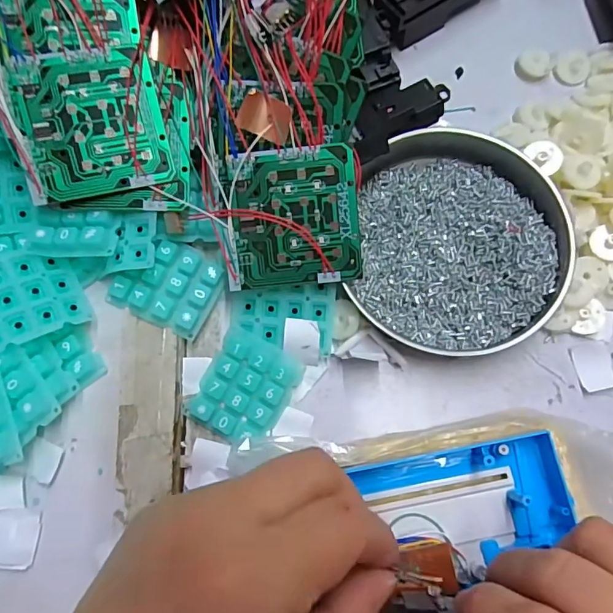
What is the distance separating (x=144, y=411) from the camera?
10.14 inches

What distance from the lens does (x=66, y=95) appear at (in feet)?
0.79

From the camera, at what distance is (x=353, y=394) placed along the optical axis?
271 mm

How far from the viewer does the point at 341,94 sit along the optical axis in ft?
0.79

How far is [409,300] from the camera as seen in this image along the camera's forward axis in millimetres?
277

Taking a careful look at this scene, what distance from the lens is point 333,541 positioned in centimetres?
14.0

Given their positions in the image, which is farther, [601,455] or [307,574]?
[601,455]

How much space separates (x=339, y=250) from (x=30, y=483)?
0.21 meters

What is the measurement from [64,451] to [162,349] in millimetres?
74

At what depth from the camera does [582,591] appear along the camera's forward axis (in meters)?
0.15

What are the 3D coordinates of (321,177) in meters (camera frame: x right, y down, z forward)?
(0.008, -0.069, 0.249)

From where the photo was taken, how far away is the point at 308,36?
0.24 metres

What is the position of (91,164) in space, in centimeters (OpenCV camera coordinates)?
(-11.3, -7.5, 24.6)

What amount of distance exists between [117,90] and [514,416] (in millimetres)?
269

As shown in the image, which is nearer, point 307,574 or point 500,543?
point 307,574

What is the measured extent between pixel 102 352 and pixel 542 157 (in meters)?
0.29

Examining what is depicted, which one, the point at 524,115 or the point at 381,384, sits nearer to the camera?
the point at 381,384

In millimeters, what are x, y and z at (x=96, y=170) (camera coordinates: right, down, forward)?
(-111, -72, 247)

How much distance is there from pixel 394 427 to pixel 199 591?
16.3 centimetres

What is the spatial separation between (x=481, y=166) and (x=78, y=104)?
0.24m

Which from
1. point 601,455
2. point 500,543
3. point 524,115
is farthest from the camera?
point 524,115

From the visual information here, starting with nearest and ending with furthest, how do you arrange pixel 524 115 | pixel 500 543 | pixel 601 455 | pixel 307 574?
pixel 307 574
pixel 500 543
pixel 601 455
pixel 524 115

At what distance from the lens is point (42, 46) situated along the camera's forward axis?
23.8cm
